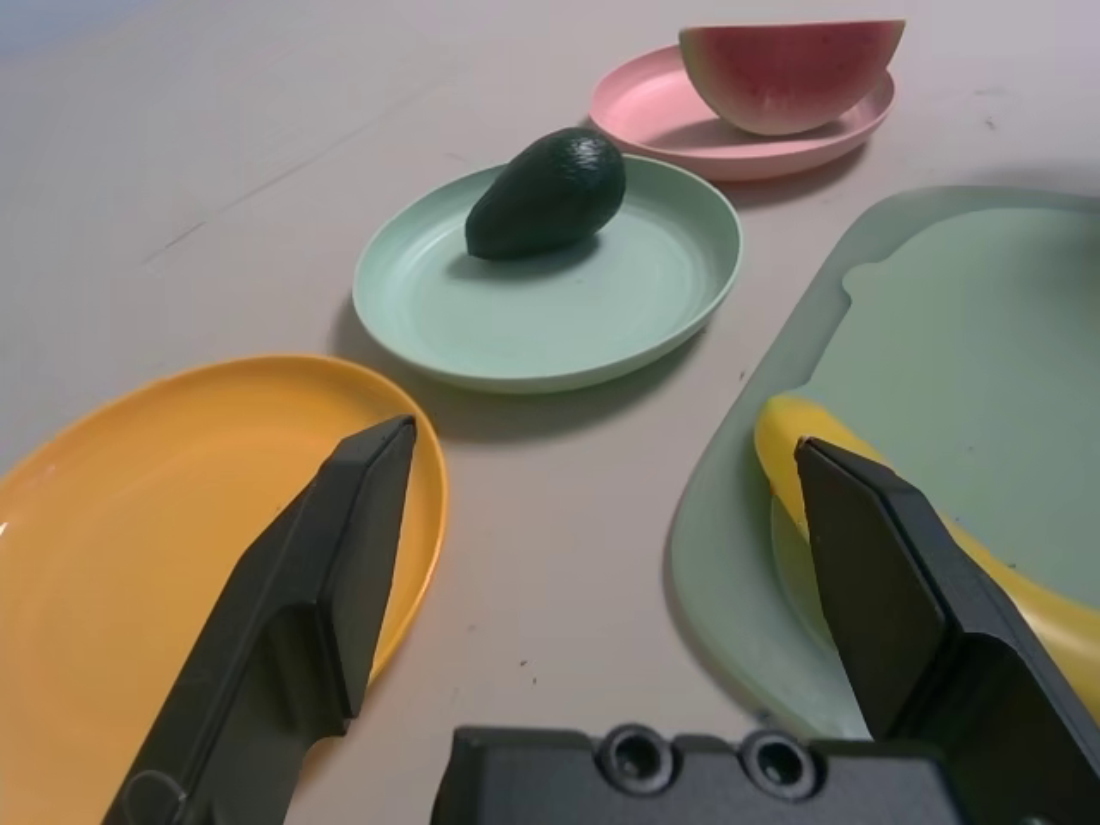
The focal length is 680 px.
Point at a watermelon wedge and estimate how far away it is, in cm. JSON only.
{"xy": [769, 78], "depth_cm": 40.7}
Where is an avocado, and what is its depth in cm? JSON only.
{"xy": [556, 196], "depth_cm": 34.0}
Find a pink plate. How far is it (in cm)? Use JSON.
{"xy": [647, 107], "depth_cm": 47.1}
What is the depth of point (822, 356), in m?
0.29
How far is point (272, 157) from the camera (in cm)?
52.3
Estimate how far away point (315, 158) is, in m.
0.51
